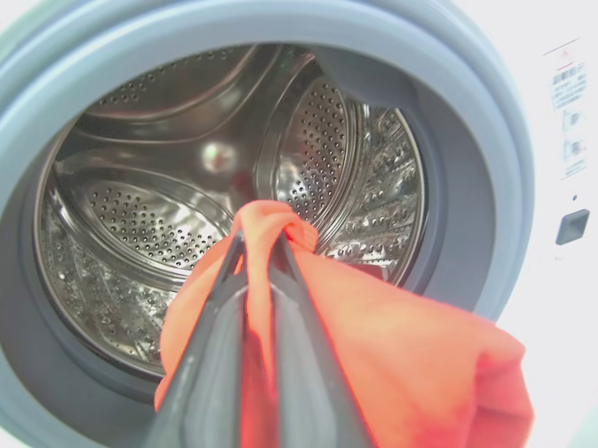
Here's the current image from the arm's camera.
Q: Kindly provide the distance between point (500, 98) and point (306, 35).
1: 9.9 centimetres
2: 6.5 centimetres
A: 1
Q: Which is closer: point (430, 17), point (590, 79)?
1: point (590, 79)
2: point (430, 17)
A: 2
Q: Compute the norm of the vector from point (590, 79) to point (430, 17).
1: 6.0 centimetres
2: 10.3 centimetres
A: 2
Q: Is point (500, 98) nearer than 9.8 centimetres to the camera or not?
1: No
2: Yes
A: 1
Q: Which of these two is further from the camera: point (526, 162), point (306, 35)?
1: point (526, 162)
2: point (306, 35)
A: 1
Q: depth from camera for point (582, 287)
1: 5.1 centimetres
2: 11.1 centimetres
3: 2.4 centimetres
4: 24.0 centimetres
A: 4
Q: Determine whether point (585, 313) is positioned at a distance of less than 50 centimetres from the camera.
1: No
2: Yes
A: 2
